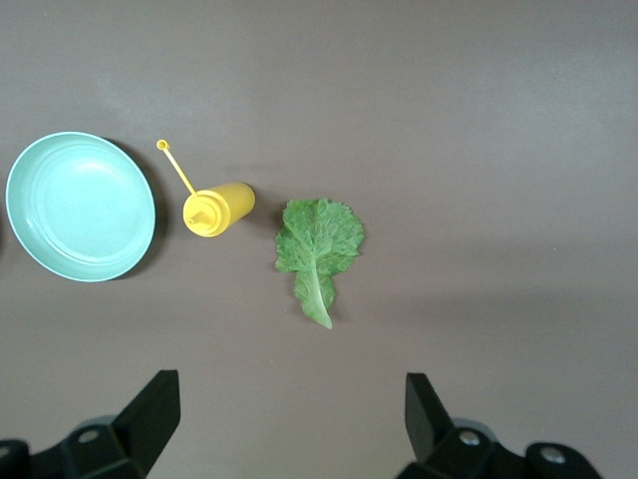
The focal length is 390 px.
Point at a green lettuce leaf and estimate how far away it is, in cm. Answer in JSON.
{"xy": [320, 239], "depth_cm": 50.9}
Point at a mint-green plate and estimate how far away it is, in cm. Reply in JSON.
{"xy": [81, 209], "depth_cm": 52.4}
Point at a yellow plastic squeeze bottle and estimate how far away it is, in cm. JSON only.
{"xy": [213, 209], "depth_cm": 37.2}
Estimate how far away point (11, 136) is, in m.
0.512
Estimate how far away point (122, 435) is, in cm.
11.2
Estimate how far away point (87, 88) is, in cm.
49.7
